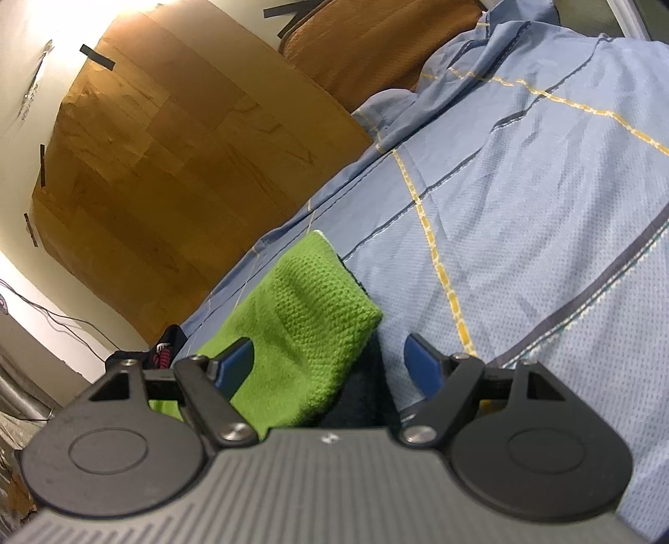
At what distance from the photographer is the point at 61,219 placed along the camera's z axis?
566 mm

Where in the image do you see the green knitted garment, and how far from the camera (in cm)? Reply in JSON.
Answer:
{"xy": [301, 331], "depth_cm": 18.3}

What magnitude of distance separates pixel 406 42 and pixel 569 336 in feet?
1.65

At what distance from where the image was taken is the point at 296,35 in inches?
15.71

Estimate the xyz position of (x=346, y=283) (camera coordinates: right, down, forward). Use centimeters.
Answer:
(1.1, 0.6, 16.2)

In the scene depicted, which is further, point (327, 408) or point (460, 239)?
point (460, 239)

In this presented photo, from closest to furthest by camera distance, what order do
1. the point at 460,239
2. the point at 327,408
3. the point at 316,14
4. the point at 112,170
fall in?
the point at 327,408 → the point at 460,239 → the point at 316,14 → the point at 112,170

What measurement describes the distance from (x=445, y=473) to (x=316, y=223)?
380 mm

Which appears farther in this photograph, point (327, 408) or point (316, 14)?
point (316, 14)

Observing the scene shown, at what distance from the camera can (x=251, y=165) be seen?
0.52 metres

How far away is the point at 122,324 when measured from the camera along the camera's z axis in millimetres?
757

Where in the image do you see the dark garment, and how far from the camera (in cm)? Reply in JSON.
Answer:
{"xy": [364, 398], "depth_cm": 13.4}

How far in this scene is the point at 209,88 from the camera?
0.45 metres

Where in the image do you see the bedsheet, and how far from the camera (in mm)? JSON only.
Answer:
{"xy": [523, 218], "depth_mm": 141}

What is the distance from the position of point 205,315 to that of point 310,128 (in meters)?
0.41

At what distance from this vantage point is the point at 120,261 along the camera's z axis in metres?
0.63

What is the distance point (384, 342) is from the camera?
172 mm

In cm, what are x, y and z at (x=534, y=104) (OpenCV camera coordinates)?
(16.6, -13.3, 18.2)

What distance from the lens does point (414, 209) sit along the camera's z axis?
234mm

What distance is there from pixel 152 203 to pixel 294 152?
31.2cm
